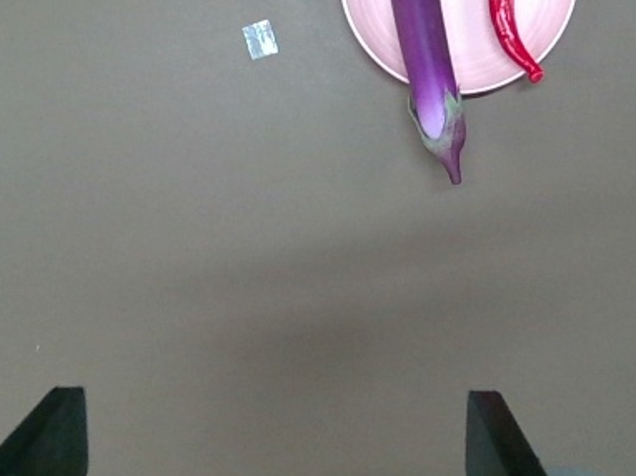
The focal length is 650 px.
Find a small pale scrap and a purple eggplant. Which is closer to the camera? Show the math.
Small pale scrap: at (260, 39), depth ≈ 56.6 cm
Purple eggplant: at (435, 102), depth ≈ 49.6 cm
Depths: 49.6 < 56.6
Answer: purple eggplant
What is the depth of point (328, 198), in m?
0.57
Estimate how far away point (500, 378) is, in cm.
57.8
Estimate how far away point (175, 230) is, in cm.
57.9
